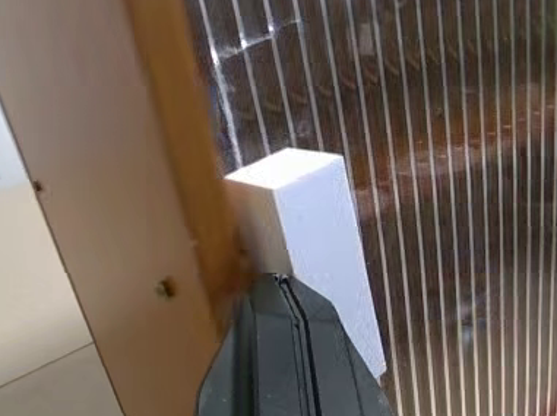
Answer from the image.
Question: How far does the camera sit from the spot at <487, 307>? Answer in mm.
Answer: 171 millimetres

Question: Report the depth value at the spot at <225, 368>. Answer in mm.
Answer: 75 millimetres

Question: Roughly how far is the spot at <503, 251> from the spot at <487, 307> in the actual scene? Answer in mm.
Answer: 17 millimetres

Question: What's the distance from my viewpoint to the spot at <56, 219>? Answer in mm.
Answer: 185 millimetres

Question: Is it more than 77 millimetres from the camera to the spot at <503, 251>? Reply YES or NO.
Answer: YES

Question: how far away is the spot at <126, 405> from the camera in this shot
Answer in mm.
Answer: 222 millimetres

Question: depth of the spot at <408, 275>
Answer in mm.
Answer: 147 millimetres

